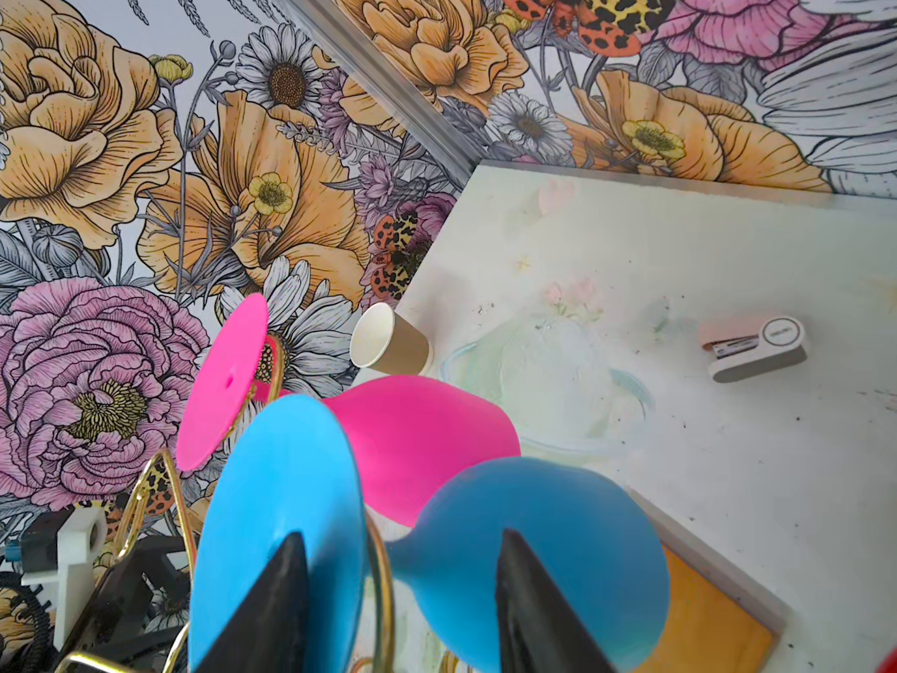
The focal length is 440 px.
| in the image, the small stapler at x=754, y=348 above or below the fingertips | above |
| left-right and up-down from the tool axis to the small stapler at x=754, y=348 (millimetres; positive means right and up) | 266, -86 |
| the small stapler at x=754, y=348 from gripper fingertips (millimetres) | 351 |
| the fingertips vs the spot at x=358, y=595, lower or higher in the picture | higher |
